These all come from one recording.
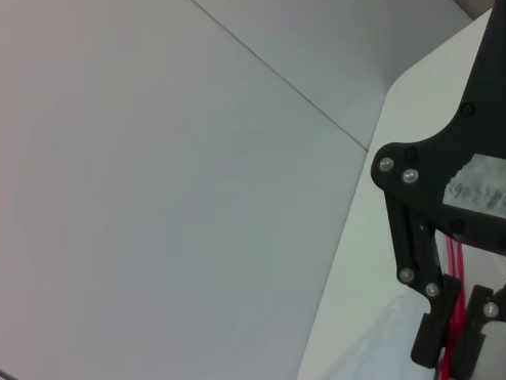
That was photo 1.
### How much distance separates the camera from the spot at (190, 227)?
0.549 m

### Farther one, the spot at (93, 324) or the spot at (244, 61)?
the spot at (244, 61)

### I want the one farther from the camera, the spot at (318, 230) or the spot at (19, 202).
the spot at (318, 230)

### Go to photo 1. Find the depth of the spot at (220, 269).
0.554 m

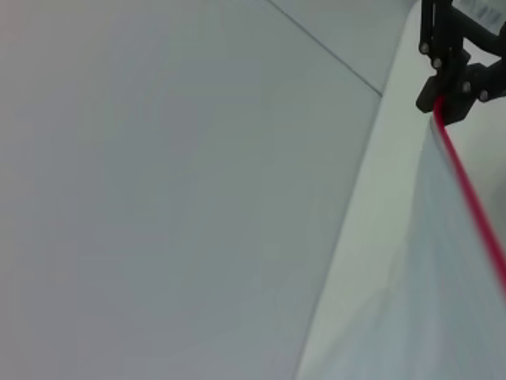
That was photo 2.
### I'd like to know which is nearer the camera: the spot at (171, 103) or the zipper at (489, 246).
the zipper at (489, 246)

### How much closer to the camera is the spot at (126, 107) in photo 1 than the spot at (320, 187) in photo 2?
0.117 m

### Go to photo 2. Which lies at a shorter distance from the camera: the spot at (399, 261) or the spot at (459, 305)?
the spot at (459, 305)

